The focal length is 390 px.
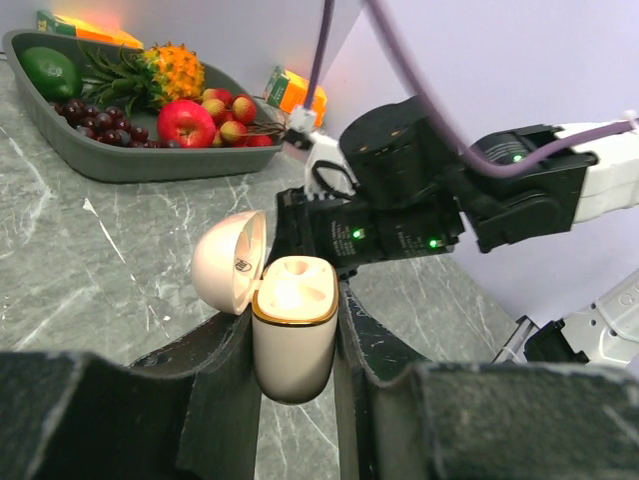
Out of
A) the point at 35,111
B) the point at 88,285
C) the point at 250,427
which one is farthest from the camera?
the point at 35,111

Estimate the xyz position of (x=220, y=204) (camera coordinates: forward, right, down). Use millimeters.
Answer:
(542, -136, -53)

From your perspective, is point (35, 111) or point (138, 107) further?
point (138, 107)

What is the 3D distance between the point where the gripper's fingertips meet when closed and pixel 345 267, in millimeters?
200

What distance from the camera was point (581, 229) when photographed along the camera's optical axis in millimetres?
681

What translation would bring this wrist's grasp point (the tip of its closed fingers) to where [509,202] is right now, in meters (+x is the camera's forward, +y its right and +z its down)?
(0.107, 0.132, -0.044)

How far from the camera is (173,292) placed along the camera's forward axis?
0.40 meters

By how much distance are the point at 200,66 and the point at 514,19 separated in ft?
1.83

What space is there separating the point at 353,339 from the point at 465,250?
0.79m

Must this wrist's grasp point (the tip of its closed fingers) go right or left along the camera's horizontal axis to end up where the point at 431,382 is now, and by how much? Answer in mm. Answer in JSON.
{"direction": "right", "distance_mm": 16}

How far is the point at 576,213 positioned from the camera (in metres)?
0.27

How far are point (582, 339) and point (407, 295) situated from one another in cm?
24.1

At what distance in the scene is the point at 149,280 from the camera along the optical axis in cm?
39.8

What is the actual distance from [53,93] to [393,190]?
0.45m

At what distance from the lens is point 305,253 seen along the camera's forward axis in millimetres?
330

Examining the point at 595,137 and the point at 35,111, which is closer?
the point at 595,137

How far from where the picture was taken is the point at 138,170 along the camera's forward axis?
46.3cm

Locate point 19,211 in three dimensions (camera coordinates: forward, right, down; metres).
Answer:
(0.379, -0.293, -0.030)

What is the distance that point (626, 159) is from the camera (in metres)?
0.25

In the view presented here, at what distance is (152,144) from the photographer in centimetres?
49.1

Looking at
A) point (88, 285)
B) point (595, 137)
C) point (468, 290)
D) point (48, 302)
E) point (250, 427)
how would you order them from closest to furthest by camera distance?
1. point (250, 427)
2. point (595, 137)
3. point (48, 302)
4. point (88, 285)
5. point (468, 290)

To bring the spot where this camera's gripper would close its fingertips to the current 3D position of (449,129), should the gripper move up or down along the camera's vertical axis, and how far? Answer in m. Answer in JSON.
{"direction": "up", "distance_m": 0.089}

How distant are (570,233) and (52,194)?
78.8 centimetres

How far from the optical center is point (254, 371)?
10.3 centimetres

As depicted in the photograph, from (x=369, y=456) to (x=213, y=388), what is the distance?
0.088 feet

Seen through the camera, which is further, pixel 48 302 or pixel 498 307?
pixel 498 307

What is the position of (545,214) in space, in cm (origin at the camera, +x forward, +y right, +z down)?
(25.6, 15.0, -1.9)
